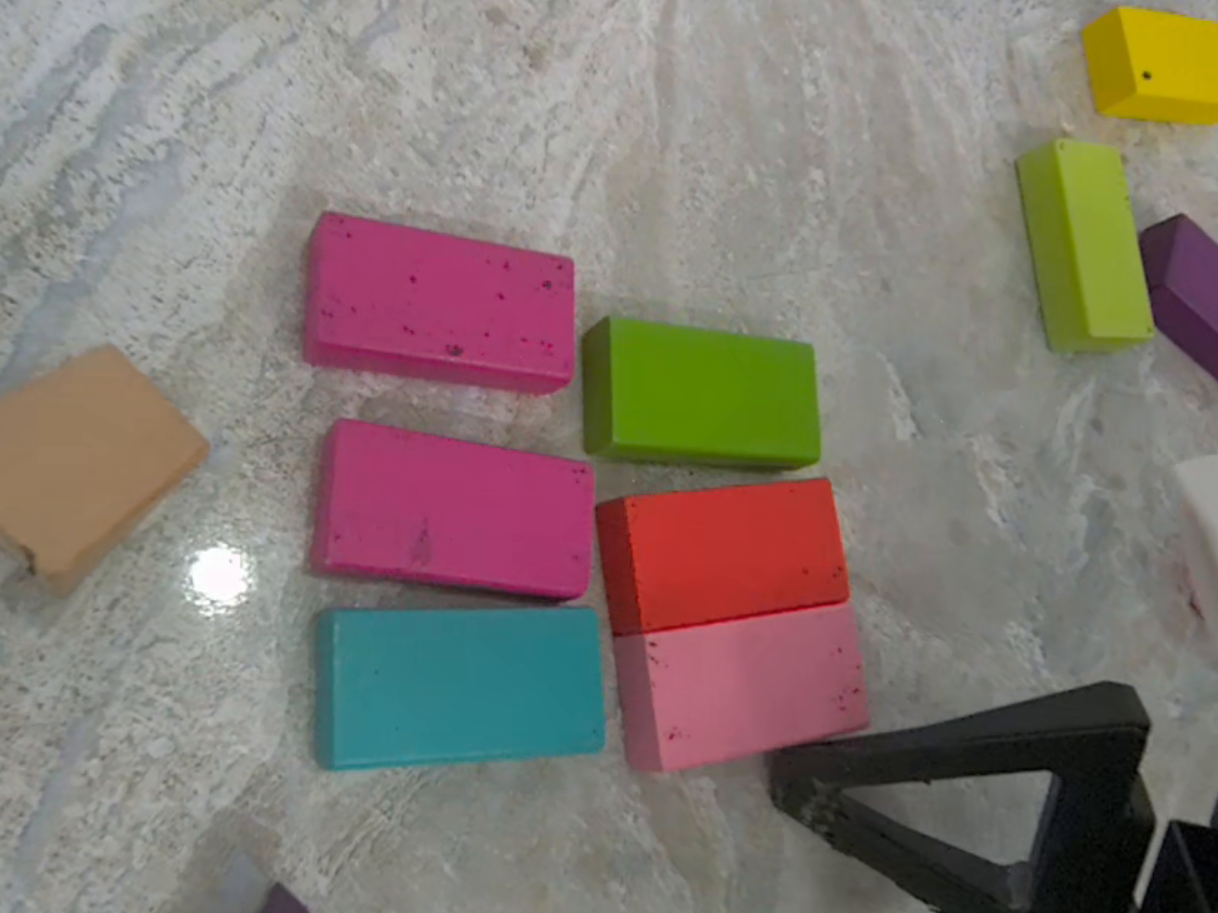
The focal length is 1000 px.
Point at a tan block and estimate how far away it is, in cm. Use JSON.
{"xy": [73, 451], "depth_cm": 17.6}
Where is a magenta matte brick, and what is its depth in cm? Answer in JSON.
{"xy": [418, 303], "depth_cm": 21.6}
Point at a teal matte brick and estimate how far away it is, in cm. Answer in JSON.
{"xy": [439, 685], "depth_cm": 20.4}
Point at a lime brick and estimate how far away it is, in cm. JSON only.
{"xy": [685, 394], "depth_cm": 23.9}
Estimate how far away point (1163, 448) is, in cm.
32.2
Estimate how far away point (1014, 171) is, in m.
0.319
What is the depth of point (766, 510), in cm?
24.1
